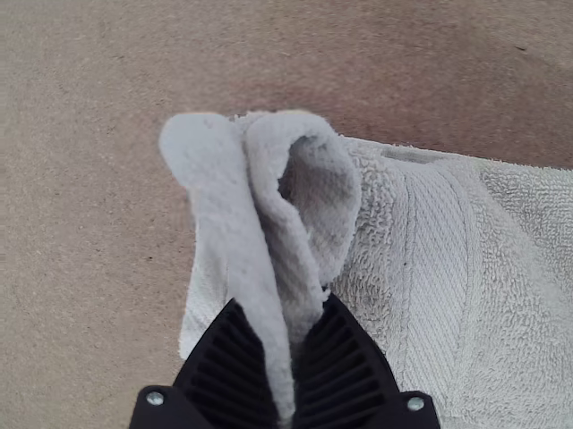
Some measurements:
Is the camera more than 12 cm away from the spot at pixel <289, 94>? Yes.
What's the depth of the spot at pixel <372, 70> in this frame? 20.9 cm.
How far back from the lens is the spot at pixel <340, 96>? 21.0 cm.
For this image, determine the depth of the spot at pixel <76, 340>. 22.0 cm.
